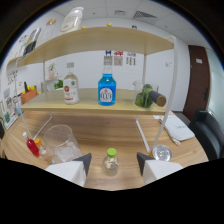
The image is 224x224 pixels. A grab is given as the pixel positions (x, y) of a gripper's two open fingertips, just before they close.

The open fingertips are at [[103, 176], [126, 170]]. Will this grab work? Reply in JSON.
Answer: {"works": false, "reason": "misses"}

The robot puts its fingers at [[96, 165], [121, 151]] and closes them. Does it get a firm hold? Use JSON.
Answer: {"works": true}

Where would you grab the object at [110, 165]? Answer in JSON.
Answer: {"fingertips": [[97, 160], [125, 160]]}

